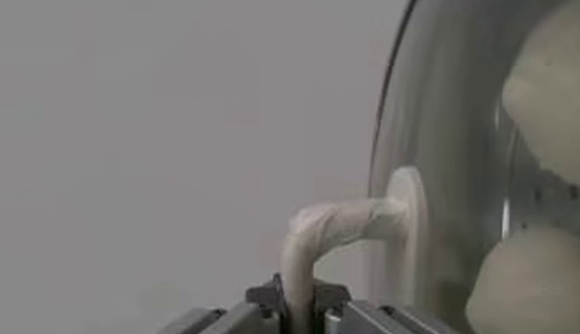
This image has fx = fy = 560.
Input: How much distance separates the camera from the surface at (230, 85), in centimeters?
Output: 47.4
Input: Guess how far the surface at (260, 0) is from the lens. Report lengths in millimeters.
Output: 484
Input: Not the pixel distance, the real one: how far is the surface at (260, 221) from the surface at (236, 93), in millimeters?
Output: 111
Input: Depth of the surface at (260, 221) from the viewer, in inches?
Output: 18.5
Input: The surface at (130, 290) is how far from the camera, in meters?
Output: 0.453
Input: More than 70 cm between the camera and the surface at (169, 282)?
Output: nope
